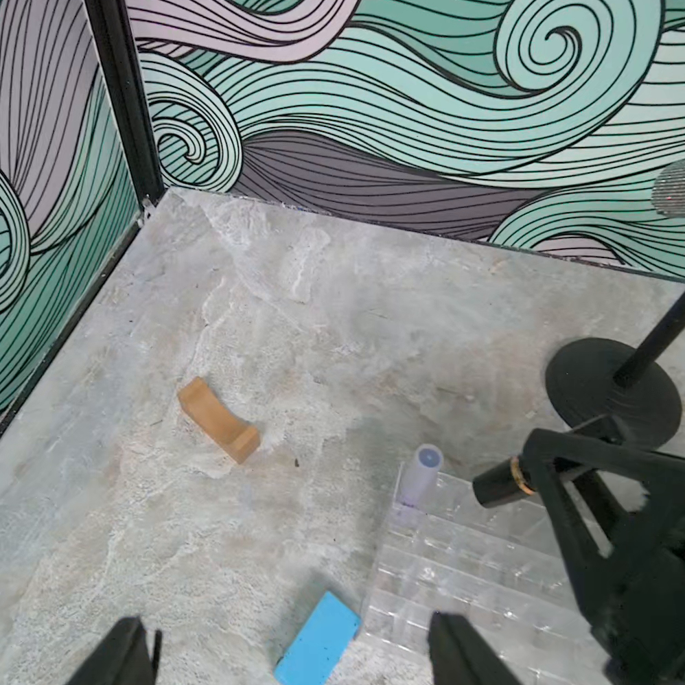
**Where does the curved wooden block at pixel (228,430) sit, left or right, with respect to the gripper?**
Easy: left.

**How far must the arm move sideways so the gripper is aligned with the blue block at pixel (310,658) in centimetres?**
Should be 1.2 cm right.

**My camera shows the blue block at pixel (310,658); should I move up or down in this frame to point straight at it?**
Go down to aim at the blue block at pixel (310,658).

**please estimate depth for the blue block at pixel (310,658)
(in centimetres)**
Depth: 28.2 cm.

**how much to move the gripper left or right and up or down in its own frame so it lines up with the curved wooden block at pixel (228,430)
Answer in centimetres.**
To line the gripper up with the curved wooden block at pixel (228,430) in its own frame, it should move 5.3 cm left and 12.7 cm down.

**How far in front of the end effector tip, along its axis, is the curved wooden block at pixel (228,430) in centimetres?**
Approximately 26.8 cm.

